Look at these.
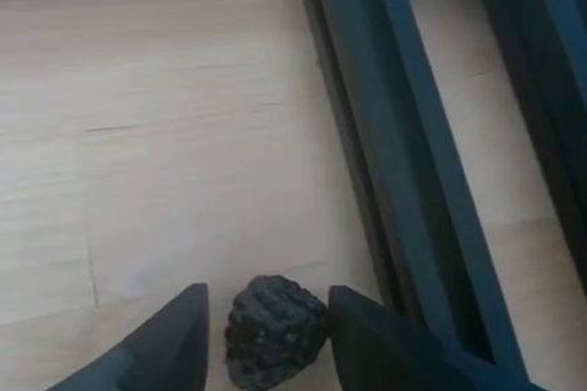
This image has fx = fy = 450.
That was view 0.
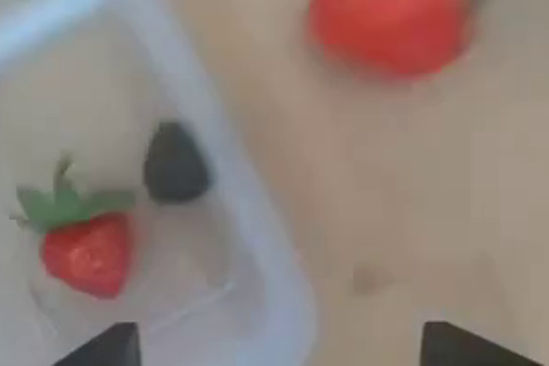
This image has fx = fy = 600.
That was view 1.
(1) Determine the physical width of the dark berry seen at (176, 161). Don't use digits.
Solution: two centimetres
